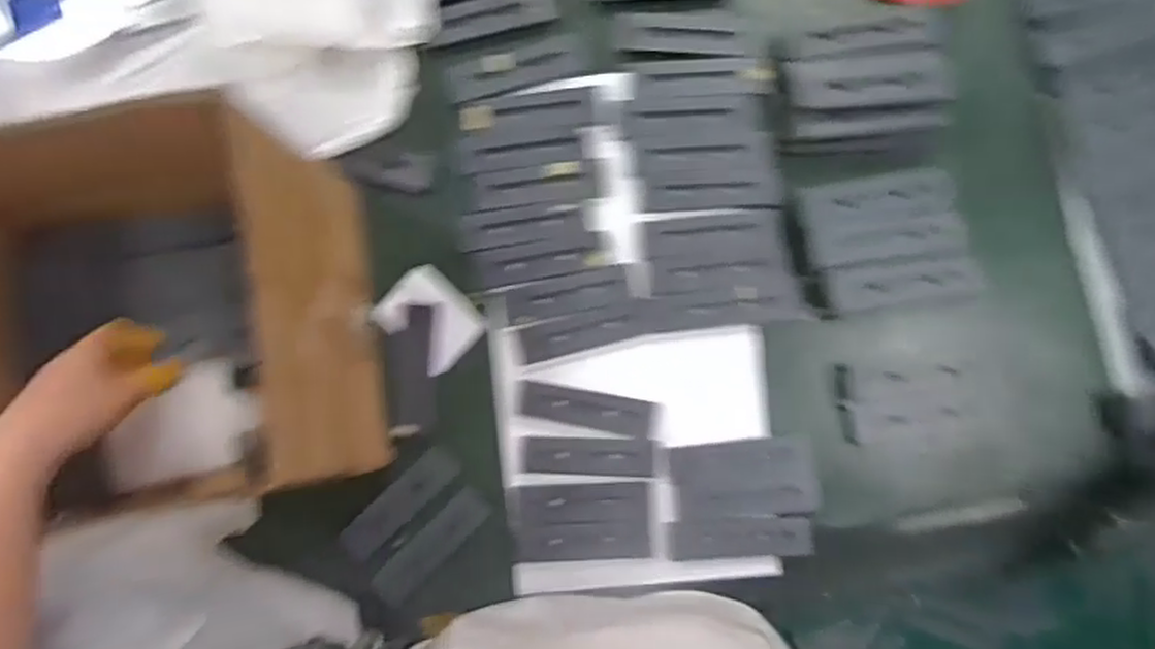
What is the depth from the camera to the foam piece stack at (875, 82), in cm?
58.8
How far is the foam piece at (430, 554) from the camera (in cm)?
61.2
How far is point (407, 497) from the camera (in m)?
0.608
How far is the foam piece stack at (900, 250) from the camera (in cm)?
58.6
